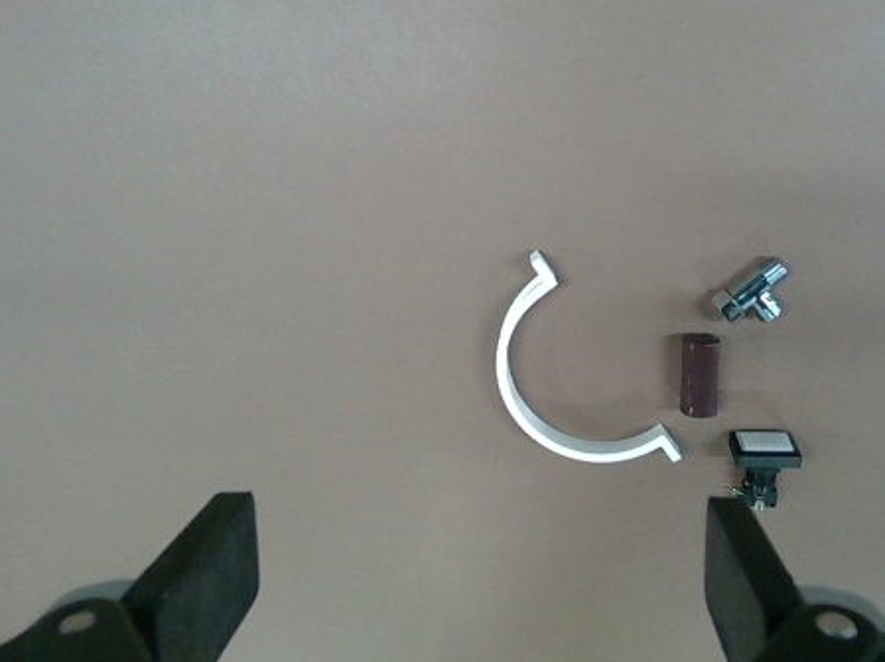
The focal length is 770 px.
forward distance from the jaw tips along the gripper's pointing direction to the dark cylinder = 417 millimetres
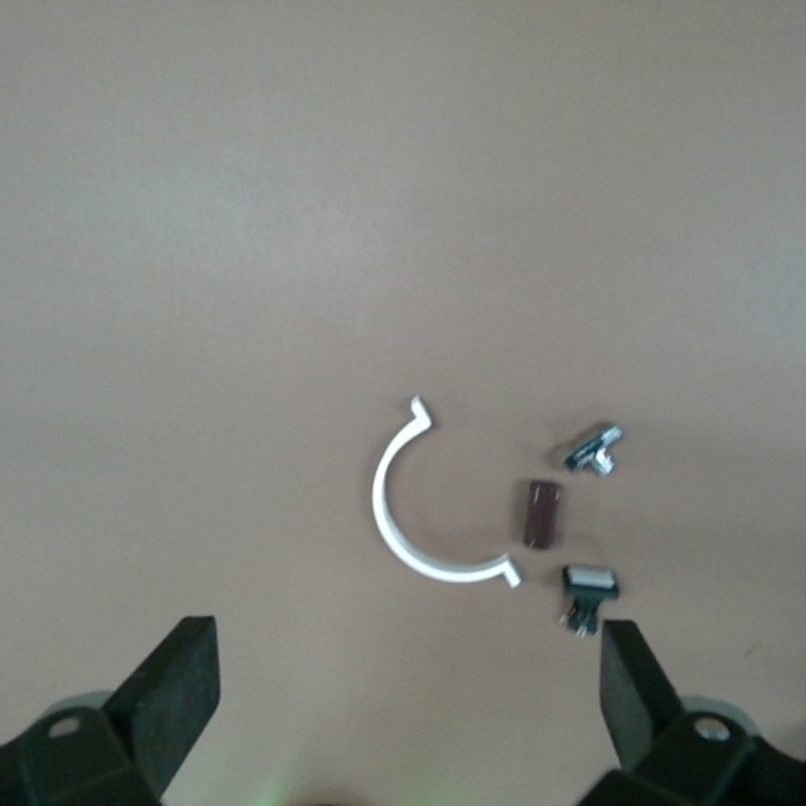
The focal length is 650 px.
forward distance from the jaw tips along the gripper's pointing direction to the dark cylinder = 431 millimetres
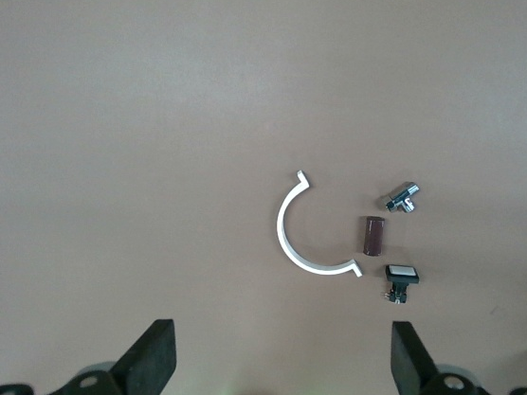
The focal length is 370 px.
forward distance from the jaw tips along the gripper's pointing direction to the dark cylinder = 427 millimetres
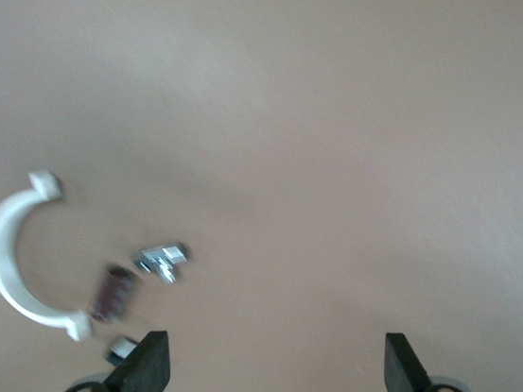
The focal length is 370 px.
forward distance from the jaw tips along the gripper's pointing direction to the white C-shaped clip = 266 millimetres
